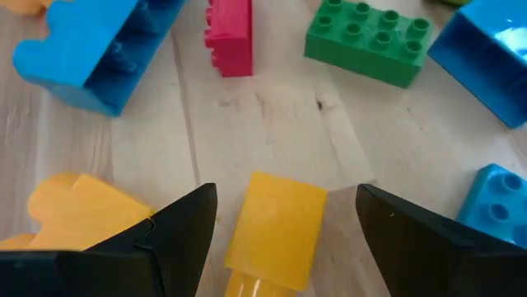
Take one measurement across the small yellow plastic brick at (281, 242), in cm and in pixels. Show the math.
Real span: about 3.1 cm
Endpoints: (235, 232), (314, 250)
Apparent span = sqrt((314 - 235)^2 + (250 - 232)^2) = 81 px
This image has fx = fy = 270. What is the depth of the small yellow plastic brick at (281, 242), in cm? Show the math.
Depth = focal length * real span / apparent span = 270 * 3.1 / 81 = 10.3 cm
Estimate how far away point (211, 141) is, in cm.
15.1
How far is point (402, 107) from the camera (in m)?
0.15
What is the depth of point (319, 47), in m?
0.16
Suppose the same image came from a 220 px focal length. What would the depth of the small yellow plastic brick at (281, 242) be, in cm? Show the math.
Depth = focal length * real span / apparent span = 220 * 3.1 / 81 = 8.4 cm
